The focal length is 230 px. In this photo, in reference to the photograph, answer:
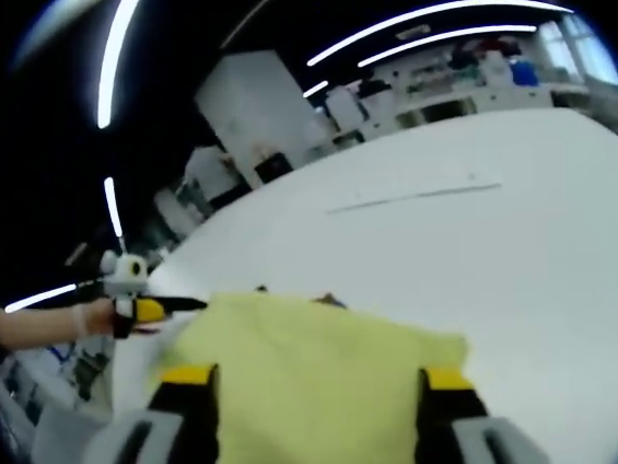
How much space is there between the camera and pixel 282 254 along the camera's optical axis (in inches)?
14.28

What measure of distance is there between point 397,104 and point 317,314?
2.49m

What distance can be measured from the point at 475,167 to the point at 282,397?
1.239 ft

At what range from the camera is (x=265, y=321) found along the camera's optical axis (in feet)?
0.74

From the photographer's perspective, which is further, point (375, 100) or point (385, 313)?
point (375, 100)

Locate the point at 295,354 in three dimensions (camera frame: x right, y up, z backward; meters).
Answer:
(-0.011, -0.099, -0.167)

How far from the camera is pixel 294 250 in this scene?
13.91 inches

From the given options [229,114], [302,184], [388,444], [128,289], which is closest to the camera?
[388,444]

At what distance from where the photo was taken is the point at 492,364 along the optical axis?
8.0 centimetres

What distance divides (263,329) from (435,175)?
33.1 centimetres

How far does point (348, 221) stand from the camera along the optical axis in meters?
0.34

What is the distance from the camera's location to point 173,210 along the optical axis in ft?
16.57

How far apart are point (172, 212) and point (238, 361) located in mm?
5932

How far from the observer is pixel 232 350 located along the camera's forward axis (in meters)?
0.21

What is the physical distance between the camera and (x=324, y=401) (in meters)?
0.12

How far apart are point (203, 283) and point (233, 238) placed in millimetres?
228

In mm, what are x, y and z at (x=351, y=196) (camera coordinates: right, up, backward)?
(80, 68, -426)

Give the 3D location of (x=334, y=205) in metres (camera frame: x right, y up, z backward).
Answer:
(0.047, 0.051, -0.432)

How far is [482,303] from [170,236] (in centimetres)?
601.3

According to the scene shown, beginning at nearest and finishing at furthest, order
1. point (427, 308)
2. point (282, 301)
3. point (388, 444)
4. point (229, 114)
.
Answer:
point (388, 444) < point (427, 308) < point (282, 301) < point (229, 114)

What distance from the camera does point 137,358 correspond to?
327 millimetres

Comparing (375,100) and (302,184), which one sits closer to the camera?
(302,184)

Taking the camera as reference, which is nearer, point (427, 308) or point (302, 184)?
point (427, 308)
